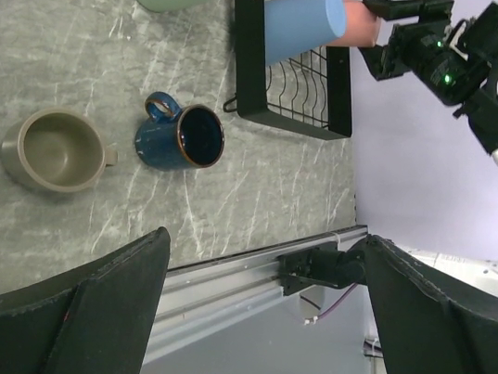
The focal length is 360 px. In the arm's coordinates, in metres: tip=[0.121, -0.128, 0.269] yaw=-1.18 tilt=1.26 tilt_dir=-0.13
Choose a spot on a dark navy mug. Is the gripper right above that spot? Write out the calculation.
Dark navy mug: at (177, 138)
Going straight down, the gripper lands at: (7, 232)
Gap right in the image ≈ 0.104 m
Gap up in the image ≈ 0.089 m
Image right, in the arm's axes = (cos(yaw), sin(yaw)) = (cos(-1.18), sin(-1.18)) = (0.381, -0.925)
Image up, in the arm's axes = (-sin(yaw), cos(yaw)) = (0.925, 0.381)
Move = gap right · image right + gap up · image up = 0.104 · (0.381, -0.925) + 0.089 · (0.925, 0.381) = (0.122, -0.062) m
New position = tip + move = (0.121, -0.128) + (0.122, -0.062) = (0.243, -0.190) m
Distance to move = √(0.122² + (-0.062)²) = 0.137 m
Lined up (within 0.02 m)? 0.137 ≥ 0.02, so no
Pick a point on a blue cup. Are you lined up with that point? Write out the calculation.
Blue cup: at (305, 21)
Going straight down, the gripper lands at: (7, 232)
Gap right in the image ≈ 0.257 m
Gap up in the image ≈ 0.267 m
Image right, in the arm's axes = (cos(yaw), sin(yaw)) = (cos(-1.18), sin(-1.18)) = (0.381, -0.925)
Image up, in the arm's axes = (-sin(yaw), cos(yaw)) = (0.925, 0.381)
Move = gap right · image right + gap up · image up = 0.257 · (0.381, -0.925) + 0.267 · (0.925, 0.381) = (0.345, -0.136) m
New position = tip + move = (0.121, -0.128) + (0.345, -0.136) = (0.466, -0.264) m
Distance to move = √(0.345² + (-0.136)²) = 0.371 m
Lined up (within 0.02 m)? 0.371 ≥ 0.02, so no
